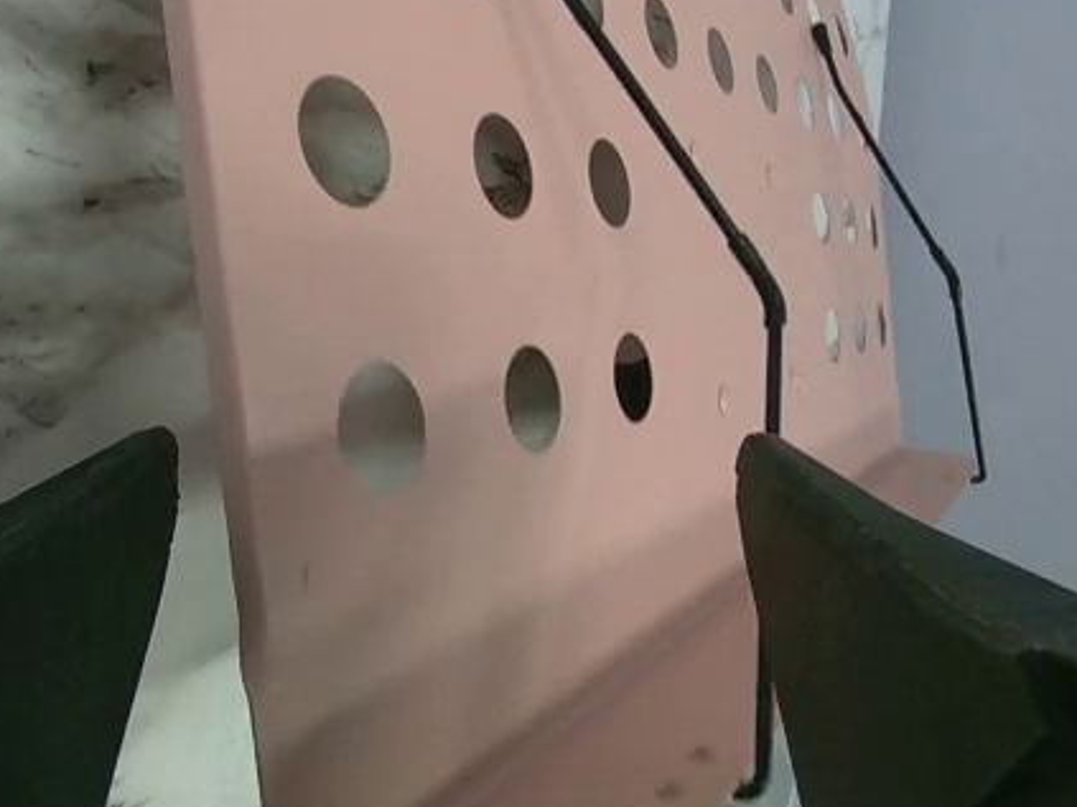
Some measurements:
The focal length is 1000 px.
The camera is 0.154 metres above the countertop.
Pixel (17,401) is 0.000 metres above the countertop.
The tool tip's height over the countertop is 0.069 metres.
